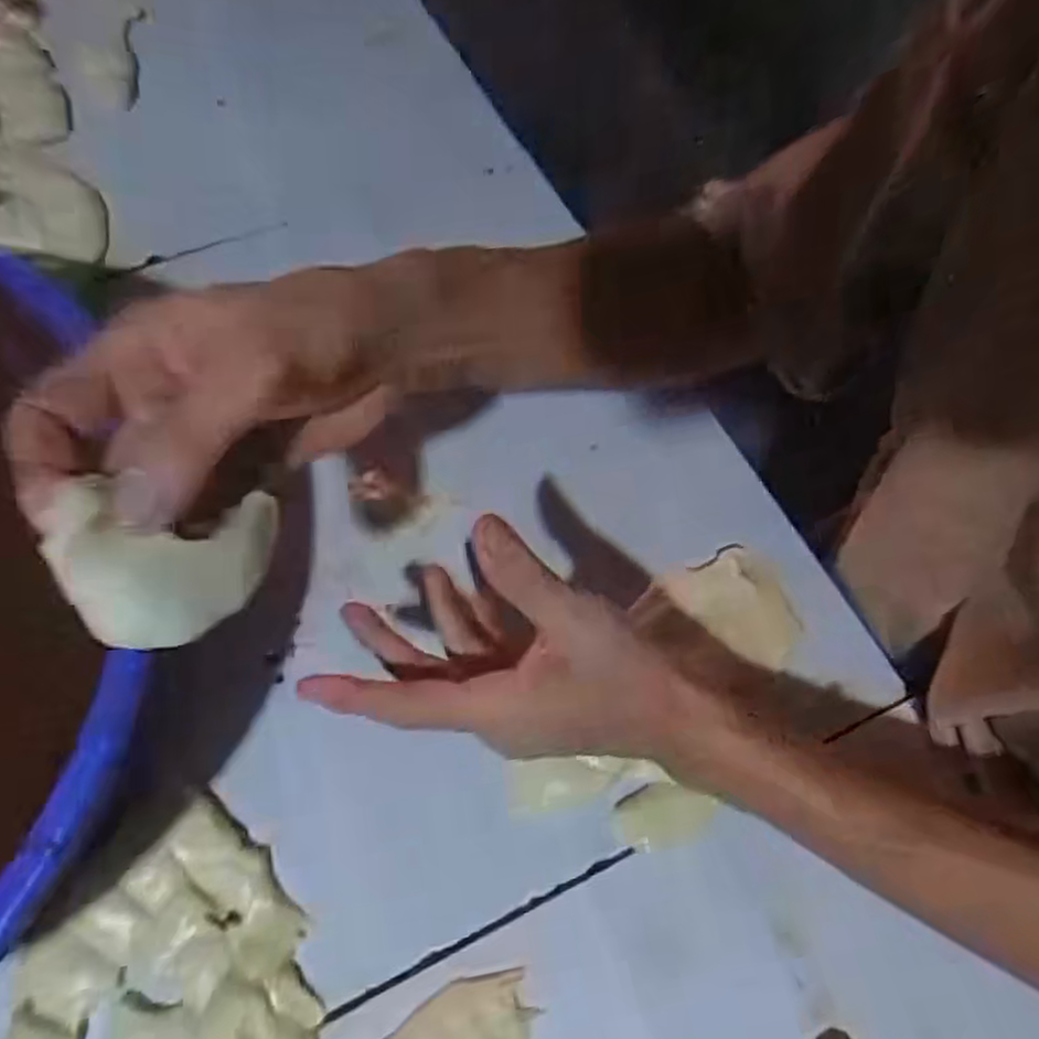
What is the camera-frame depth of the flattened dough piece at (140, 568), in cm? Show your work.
Edges: (39, 546), (275, 546)
Physical size across the view ≈ 7.4 cm
Size in pixels = 275 - 39 = 236 px
Focal length ≈ 790 px
Distance from the camera = focal length × physical size / size in pixels = 790 × 7.4 / 236 = 24.8 cm
